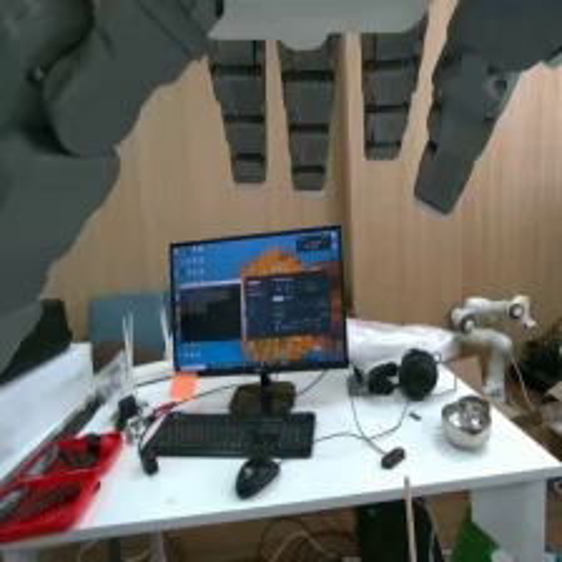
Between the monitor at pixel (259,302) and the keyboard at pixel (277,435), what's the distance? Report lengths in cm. Close to 30.9 cm.
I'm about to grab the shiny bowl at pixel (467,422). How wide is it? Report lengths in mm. Just about 110 mm.
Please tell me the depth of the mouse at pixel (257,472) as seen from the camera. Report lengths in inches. Somewhere near 28.8 in.
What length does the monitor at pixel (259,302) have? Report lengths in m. That's around 0.522 m.
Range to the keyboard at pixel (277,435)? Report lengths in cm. 88.1 cm.
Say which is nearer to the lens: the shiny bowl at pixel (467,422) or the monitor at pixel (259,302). The shiny bowl is nearer.
